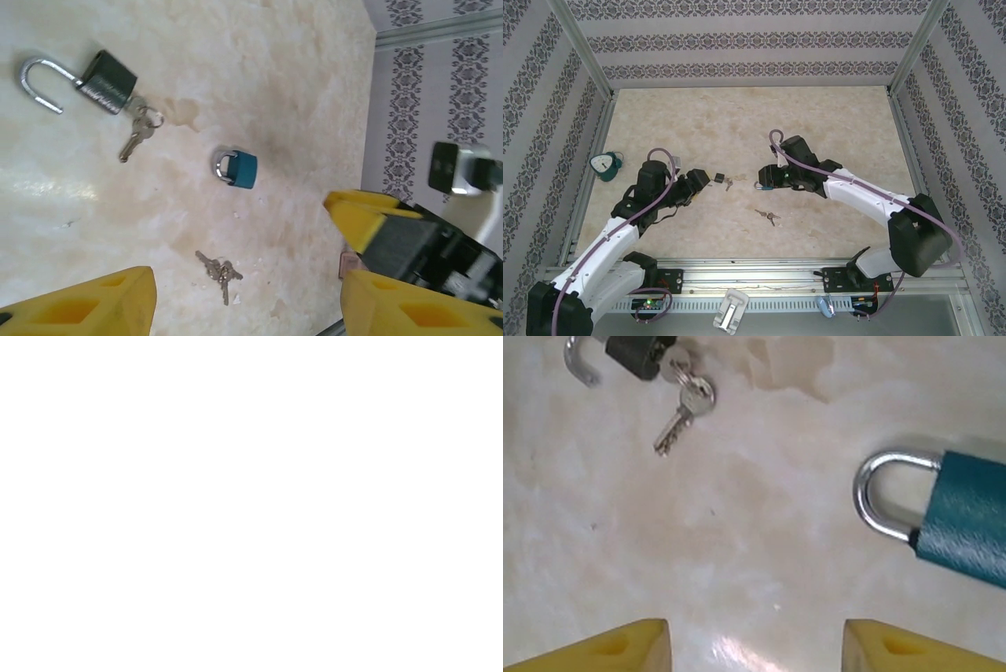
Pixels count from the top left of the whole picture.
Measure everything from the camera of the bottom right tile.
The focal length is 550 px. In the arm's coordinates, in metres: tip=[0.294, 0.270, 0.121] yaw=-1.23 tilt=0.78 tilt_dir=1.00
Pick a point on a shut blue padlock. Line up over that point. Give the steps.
Shut blue padlock: at (985, 519)
Going straight down, the gripper lands at: (923, 580)
Offset right in the picture ~ 0.023 m
Offset up in the picture ~ 0.020 m
Picture right, in the arm's axes = (cos(yaw), sin(yaw)) = (cos(-1.23), sin(-1.23)) = (0.334, -0.942)
Picture up, in the arm's axes = (-sin(yaw), cos(yaw)) = (0.942, 0.334)
Move = offset right * picture right + offset up * picture up = 0.023 * (0.334, -0.942) + 0.020 * (0.942, 0.334) = (0.027, -0.015) m
New position = tip + move = (0.294, 0.270) + (0.027, -0.015) = (0.321, 0.255) m
Distance to move = sqrt(0.027**2 + (-0.015)**2) = 0.031 m
Lined up before the move (within 0.02 m)? 0.031 >= 0.02, so no
